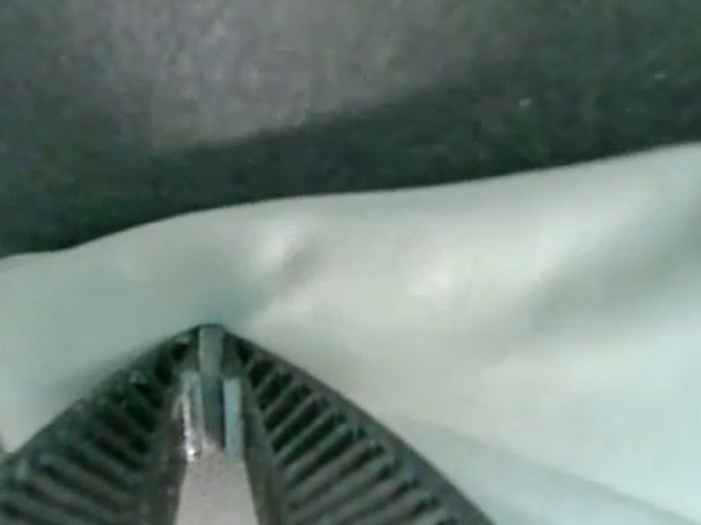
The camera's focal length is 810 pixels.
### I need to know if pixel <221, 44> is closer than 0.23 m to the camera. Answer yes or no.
Yes.

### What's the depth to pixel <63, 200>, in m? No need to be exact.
0.13 m.

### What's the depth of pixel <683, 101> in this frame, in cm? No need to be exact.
14 cm.

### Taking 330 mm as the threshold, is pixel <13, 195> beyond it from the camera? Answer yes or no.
No.

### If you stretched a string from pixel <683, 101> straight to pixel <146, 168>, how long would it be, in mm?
89 mm.

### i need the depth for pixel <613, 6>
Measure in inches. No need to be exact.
5 in.

